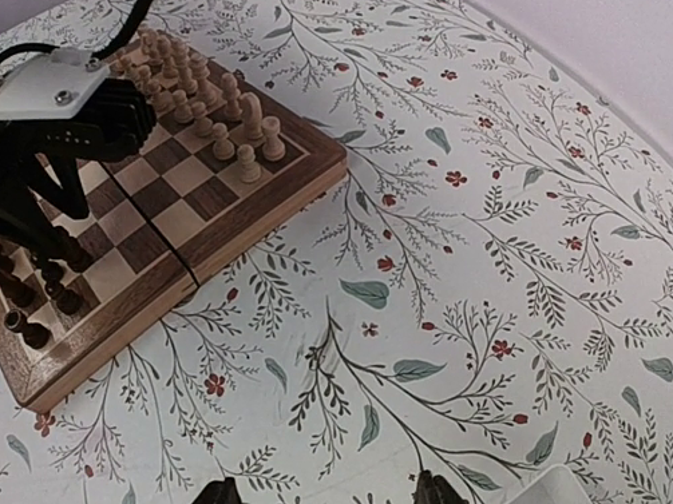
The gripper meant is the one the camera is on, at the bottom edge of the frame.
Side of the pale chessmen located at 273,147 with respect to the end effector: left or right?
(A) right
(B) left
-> (B)
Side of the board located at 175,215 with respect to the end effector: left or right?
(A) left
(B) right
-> (A)
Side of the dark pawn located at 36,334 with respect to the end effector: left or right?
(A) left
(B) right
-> (A)
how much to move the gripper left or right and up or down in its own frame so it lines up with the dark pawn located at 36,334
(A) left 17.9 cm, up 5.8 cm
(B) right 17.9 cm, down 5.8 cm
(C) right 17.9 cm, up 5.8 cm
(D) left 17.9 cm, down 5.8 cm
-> (D)
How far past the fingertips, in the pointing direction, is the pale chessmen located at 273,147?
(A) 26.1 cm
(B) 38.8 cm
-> (A)
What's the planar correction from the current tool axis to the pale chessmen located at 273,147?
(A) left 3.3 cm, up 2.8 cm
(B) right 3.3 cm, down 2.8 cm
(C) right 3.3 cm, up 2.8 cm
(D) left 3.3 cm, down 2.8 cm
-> (A)
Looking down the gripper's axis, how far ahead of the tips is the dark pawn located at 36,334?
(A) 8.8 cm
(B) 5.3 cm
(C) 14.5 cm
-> (C)
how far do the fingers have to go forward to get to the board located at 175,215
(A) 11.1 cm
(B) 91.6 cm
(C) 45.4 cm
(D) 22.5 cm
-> (D)
